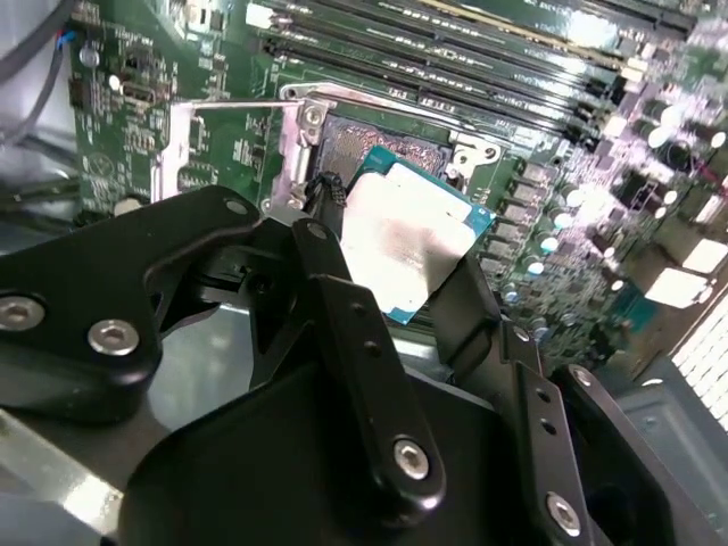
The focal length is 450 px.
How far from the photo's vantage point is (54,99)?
0.218 m

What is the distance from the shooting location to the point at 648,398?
0.708 ft

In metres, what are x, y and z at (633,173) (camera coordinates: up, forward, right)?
(0.045, 0.211, 0.128)

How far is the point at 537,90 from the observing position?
0.192 metres

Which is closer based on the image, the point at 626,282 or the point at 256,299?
the point at 256,299

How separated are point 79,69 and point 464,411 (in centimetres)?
21.6

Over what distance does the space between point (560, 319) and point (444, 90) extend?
14.7 cm

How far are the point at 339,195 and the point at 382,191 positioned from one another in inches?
0.53

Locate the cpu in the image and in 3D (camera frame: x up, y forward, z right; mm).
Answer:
(415,243), at (8, 150, 18)

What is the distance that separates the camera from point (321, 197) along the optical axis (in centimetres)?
13.8

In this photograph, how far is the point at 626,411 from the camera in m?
0.214

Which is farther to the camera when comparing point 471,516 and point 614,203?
point 614,203

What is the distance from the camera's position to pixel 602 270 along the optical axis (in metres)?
0.240

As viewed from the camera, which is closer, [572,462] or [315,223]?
[572,462]

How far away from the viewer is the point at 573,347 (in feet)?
0.885

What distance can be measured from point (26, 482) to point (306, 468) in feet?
0.125

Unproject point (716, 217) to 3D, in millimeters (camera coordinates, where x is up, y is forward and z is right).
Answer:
(24, 205, 163)

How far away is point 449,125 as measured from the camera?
0.202m
